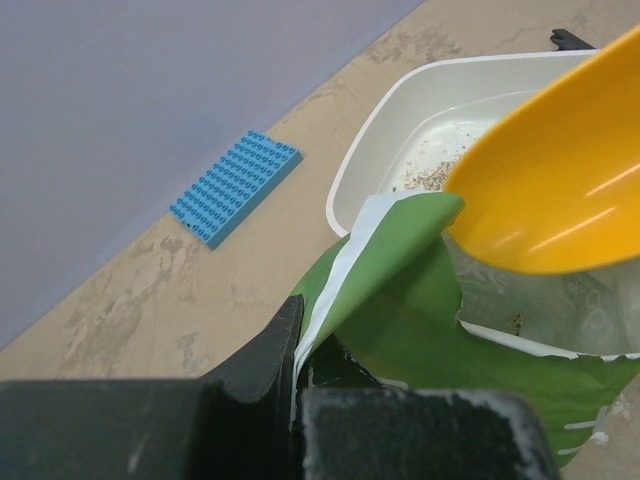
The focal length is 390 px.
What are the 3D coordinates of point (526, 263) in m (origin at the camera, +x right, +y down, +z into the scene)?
(0.079, 0.008, 0.153)

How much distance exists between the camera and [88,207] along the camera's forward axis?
59.5 centimetres

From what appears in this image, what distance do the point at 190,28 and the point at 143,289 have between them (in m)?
0.378

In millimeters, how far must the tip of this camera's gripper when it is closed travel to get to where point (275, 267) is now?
343

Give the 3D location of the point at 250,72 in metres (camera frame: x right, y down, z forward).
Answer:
(-0.124, -0.278, 0.632)

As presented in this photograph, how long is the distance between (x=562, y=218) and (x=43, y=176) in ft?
2.072

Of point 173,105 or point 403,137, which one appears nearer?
point 403,137

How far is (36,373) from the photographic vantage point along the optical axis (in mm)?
538

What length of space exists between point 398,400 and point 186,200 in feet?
2.024

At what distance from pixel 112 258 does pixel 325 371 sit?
642 millimetres

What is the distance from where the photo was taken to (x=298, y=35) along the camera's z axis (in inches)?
25.43

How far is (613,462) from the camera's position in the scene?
27.0cm

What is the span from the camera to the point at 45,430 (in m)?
0.031

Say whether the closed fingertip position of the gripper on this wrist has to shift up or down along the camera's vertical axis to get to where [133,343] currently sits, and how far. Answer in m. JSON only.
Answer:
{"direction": "down", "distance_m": 0.106}

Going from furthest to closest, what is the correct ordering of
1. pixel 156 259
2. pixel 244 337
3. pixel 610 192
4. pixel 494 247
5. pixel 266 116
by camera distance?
pixel 266 116 > pixel 156 259 > pixel 244 337 > pixel 494 247 > pixel 610 192

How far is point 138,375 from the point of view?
470mm

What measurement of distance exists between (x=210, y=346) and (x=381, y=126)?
1.080 ft

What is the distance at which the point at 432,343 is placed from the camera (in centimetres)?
14.5

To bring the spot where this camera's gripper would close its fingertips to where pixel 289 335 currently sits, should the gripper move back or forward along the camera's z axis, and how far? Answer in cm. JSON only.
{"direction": "back", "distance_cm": 4.4}

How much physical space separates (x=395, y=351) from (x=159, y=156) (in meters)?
0.586

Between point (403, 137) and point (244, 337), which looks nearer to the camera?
point (244, 337)

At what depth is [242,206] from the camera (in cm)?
54.9

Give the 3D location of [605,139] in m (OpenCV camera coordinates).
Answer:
(0.093, -0.035, 0.128)

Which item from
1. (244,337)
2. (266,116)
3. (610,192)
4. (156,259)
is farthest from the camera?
(266,116)

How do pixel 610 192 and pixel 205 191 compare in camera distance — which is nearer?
pixel 610 192

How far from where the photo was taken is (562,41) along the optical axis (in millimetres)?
518

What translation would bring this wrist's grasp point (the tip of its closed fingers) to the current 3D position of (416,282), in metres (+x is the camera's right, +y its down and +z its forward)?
(0.039, -0.011, -0.015)
